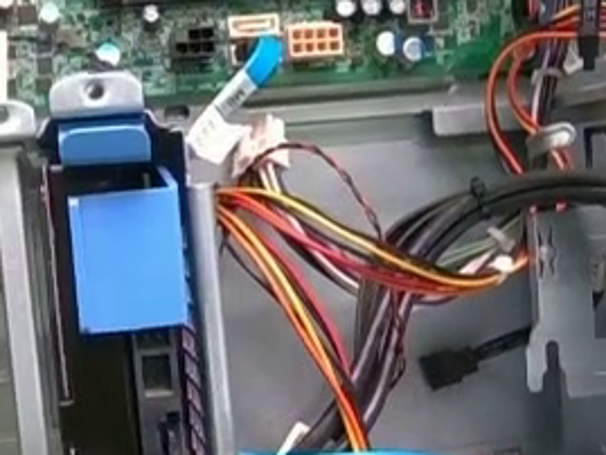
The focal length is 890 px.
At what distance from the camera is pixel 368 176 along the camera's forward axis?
33.6 centimetres

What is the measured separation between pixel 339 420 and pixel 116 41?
144 mm

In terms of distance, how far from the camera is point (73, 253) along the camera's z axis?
0.539 ft

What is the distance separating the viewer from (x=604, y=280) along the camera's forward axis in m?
0.302

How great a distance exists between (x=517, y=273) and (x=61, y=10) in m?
0.192

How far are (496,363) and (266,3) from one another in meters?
0.160

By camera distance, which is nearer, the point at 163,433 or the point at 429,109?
the point at 163,433

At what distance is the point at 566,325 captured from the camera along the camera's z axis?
298mm

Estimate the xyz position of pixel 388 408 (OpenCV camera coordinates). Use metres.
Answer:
(0.031, 0.068, 0.344)

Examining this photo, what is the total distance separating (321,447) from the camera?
0.264 m

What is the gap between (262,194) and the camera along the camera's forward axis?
289 millimetres

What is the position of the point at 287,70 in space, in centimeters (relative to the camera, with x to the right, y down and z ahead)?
(-0.6, -5.4, 31.6)

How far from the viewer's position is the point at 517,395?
35.7 centimetres

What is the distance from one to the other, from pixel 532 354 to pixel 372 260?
0.061 m

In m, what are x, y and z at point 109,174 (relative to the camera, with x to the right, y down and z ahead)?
(-0.037, -0.010, 0.166)

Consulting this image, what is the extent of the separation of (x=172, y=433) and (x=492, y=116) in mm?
193

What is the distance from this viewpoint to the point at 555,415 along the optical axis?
0.359m

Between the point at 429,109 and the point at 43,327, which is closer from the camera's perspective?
the point at 43,327

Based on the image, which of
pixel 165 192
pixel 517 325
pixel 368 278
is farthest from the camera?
pixel 517 325

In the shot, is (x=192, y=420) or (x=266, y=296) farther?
(x=266, y=296)

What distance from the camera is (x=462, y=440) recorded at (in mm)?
352

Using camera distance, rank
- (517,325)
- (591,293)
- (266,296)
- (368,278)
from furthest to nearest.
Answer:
(517,325), (266,296), (591,293), (368,278)

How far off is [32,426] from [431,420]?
0.213 metres
